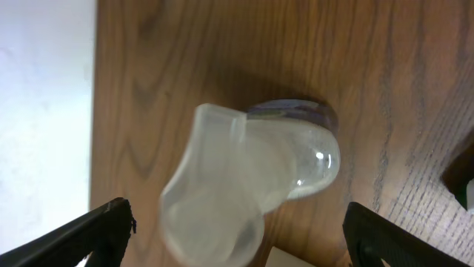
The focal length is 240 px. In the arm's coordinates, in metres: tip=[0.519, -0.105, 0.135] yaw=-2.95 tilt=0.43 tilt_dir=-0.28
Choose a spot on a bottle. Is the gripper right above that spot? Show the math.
Bottle: at (261, 159)
Going straight down, the gripper lands at: (234, 220)
Offset right in the image ≈ 0.005 m
Offset up in the image ≈ 0.020 m
Image right, in the arm's axes = (cos(yaw), sin(yaw)) = (cos(-2.95), sin(-2.95)) = (-0.982, -0.190)
Image up, in the arm's axes = (-sin(yaw), cos(yaw)) = (0.190, -0.982)
Move = offset right · image right + offset up · image up = 0.005 · (-0.982, -0.190) + 0.020 · (0.190, -0.982) = (-0.001, -0.021) m
Goal = tip + move = (0.519, -0.105) + (-0.001, -0.021) = (0.518, -0.126) m
Length of the move = √((-0.001)² + (-0.021)²) = 0.021 m
Lined up (within 0.02 m)? 0.021 ≥ 0.02, so no
